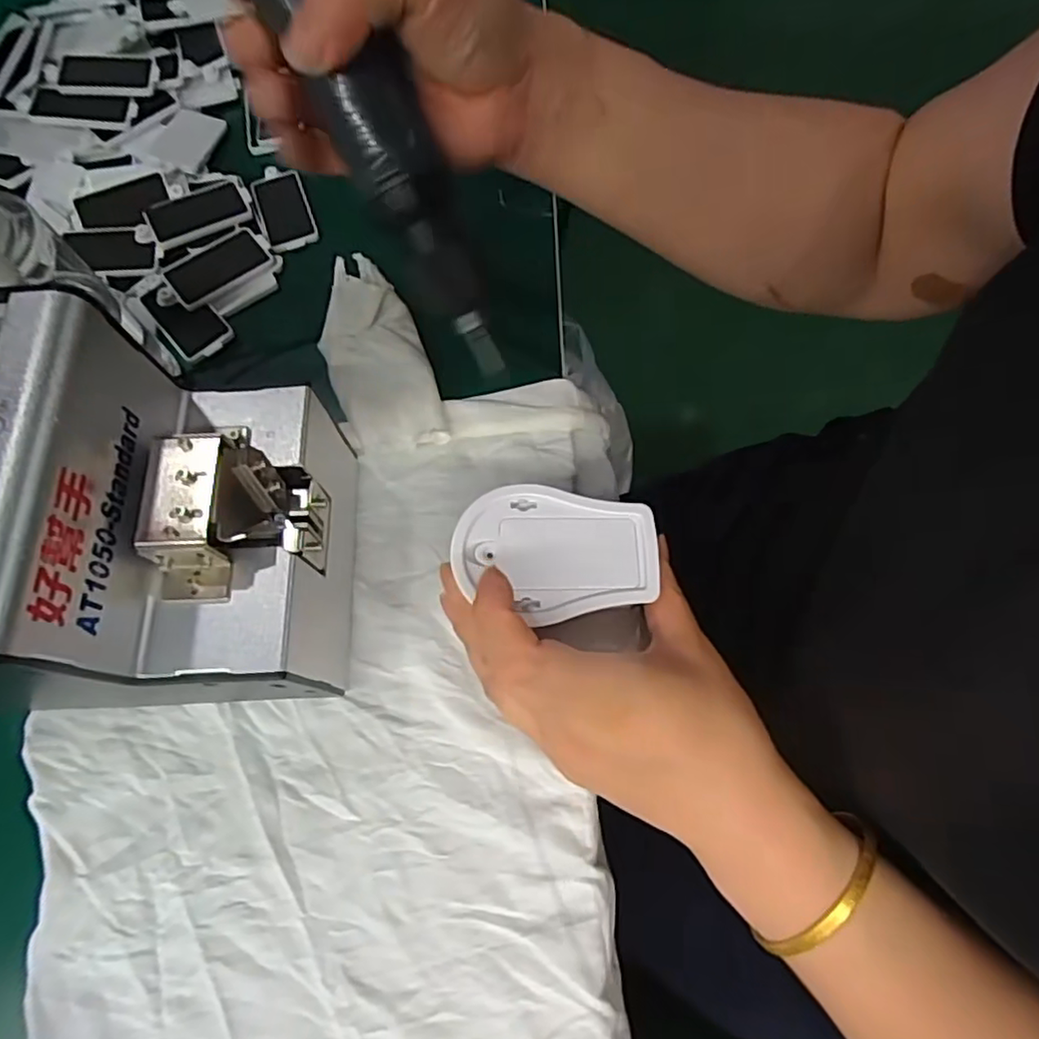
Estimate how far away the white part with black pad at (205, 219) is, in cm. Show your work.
Opposite edges: (151, 230), (246, 194)
Physical span: about 6.4 cm
Span in the image = sqrt((246 - 151)^2 + (230 - 194)^2) = 102 px
Focal length: about 630 px
Distance = focal length * physical span / span in the image = 630 * 6.4 / 102 = 39.5 cm
